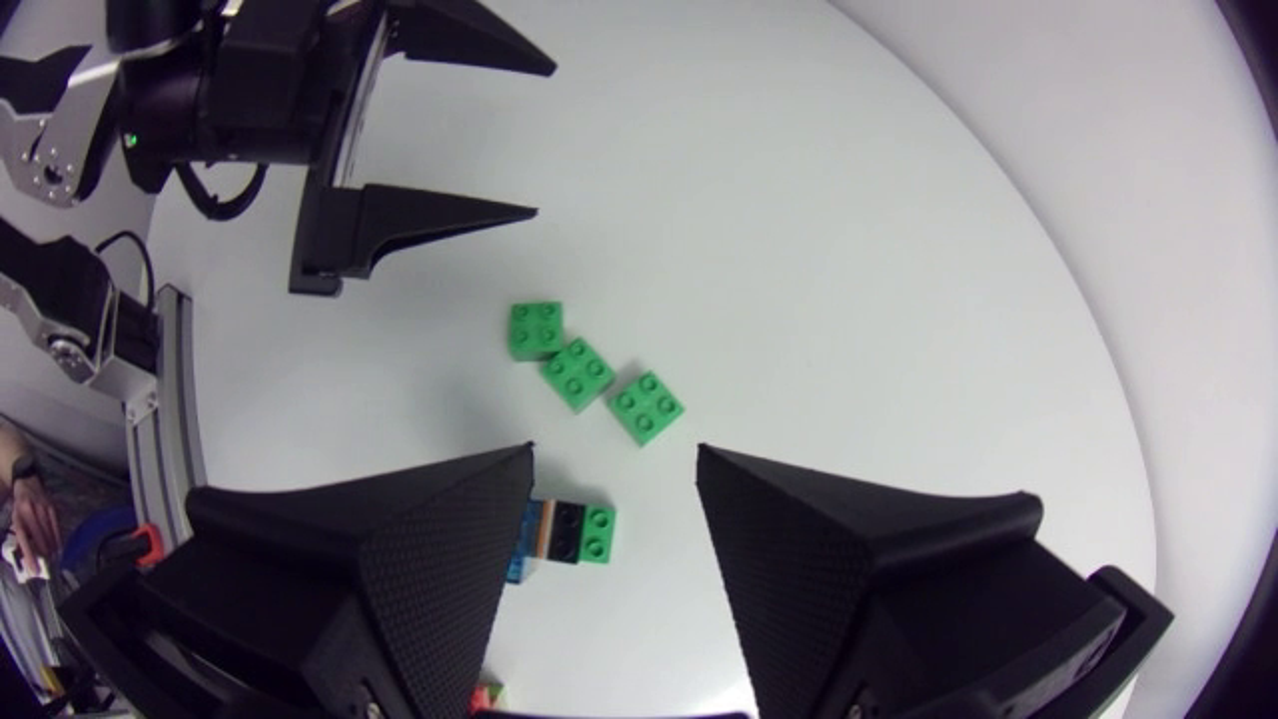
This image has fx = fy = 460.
Q: Verify: width of the green brick at [645, 406] > 1.9 cm? Yes or no?
A: Yes
